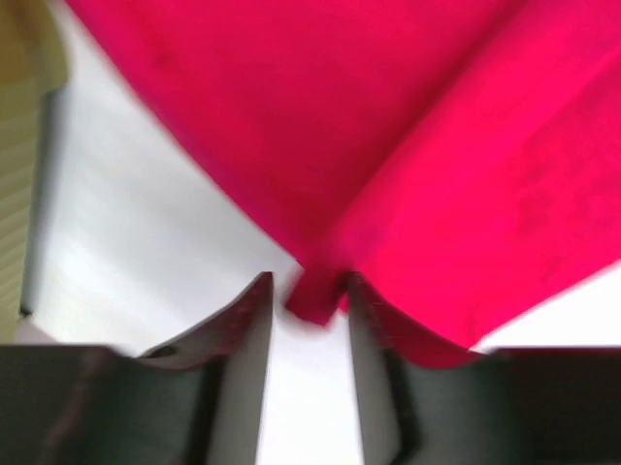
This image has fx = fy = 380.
Am I to the right of the shirt near x=388, y=126, meaning I should slide left? (yes/no) No.
Project the fingertip-to-shirt near x=388, y=126 vector onto the approach axis: how long is it in centimeters? Digits only. 5.0
